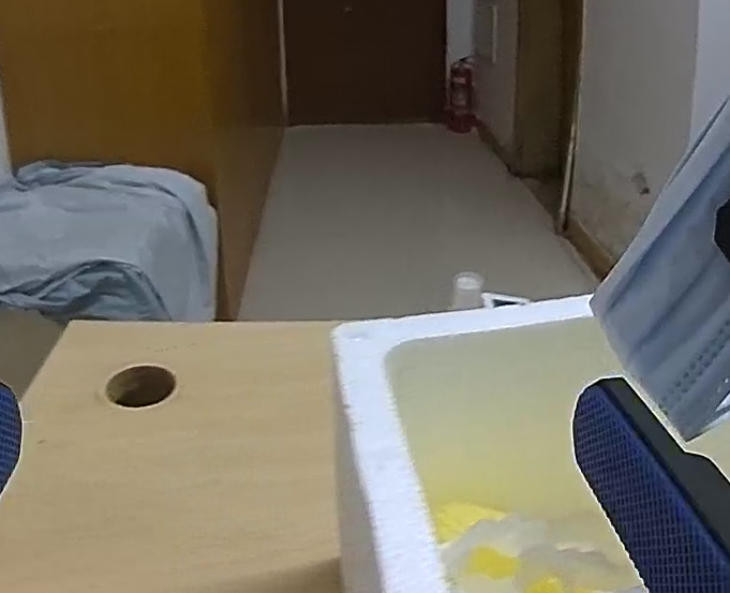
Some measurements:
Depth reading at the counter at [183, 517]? around 39.7 cm
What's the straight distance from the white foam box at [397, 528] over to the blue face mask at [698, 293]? around 10.9 cm
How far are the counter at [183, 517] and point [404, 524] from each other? around 24.8 cm
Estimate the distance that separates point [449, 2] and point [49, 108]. around 297.0 cm
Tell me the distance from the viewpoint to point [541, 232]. around 266.0 cm
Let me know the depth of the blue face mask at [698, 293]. around 16.0 cm
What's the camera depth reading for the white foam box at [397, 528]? around 19.3 cm
